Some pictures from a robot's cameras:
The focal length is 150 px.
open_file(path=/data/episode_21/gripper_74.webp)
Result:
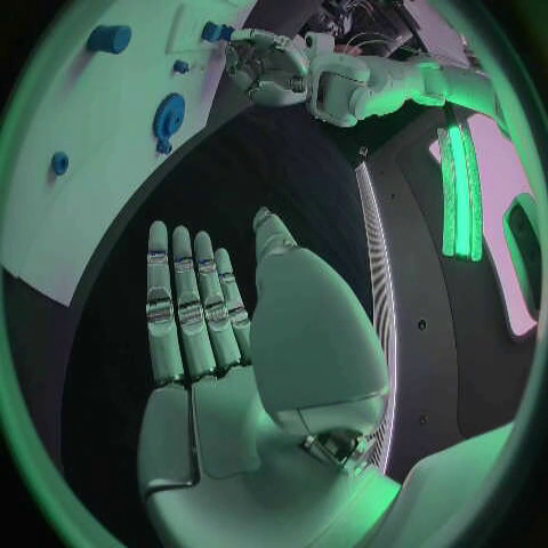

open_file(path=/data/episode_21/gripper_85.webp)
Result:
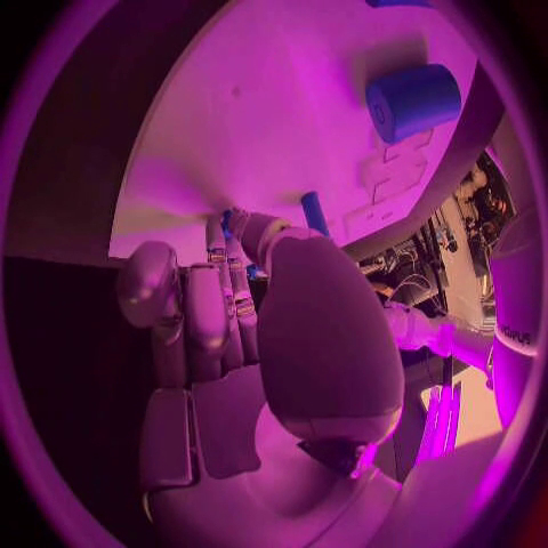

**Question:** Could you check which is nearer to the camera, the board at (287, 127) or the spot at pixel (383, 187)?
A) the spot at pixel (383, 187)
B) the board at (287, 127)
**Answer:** B)

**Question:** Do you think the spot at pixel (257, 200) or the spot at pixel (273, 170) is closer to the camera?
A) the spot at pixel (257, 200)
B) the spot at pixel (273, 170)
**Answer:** B)

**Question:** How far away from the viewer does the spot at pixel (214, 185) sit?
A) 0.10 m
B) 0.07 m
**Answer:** A)

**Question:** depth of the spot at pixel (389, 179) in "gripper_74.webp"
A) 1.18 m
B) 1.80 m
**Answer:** B)

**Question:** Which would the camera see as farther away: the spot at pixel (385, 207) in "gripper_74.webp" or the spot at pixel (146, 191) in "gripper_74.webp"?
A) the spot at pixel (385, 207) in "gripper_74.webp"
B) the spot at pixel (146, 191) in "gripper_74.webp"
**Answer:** A)

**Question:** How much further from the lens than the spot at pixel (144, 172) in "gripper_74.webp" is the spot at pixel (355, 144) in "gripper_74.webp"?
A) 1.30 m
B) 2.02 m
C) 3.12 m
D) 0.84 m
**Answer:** B)

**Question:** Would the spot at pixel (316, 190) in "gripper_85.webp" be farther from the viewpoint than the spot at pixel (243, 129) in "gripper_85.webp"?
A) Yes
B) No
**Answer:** A)

